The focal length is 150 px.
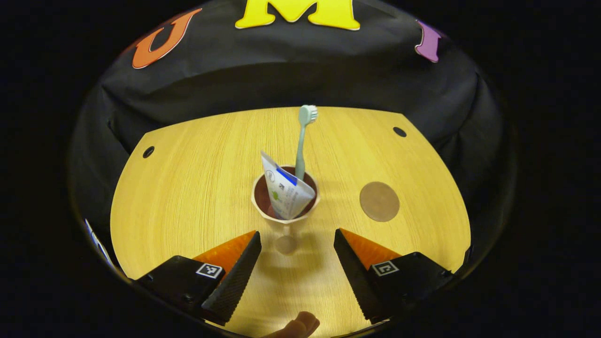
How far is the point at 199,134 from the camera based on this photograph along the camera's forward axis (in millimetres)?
358

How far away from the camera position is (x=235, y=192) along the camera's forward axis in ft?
0.829

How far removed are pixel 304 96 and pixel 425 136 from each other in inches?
23.03

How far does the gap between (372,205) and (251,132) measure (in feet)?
1.110

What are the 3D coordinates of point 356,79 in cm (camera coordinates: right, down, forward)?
(18.1, -33.6, 36.2)

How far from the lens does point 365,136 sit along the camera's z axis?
374 mm

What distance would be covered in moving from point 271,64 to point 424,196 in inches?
21.54

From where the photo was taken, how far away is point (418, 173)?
0.297 metres

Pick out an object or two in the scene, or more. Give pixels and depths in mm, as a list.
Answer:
- wooden counter [197, 188]: 251 mm

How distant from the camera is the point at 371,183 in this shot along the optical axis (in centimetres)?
27.4

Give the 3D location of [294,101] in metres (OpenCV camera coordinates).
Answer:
(-0.015, -0.260, 0.431)

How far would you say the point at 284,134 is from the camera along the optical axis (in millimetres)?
358

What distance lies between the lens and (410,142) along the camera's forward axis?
377mm

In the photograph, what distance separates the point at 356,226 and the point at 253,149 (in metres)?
0.272

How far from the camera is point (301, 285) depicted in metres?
0.161

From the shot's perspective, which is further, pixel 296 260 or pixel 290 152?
pixel 290 152

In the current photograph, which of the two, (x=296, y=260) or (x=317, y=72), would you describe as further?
(x=317, y=72)

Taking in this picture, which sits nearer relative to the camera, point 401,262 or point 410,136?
point 401,262
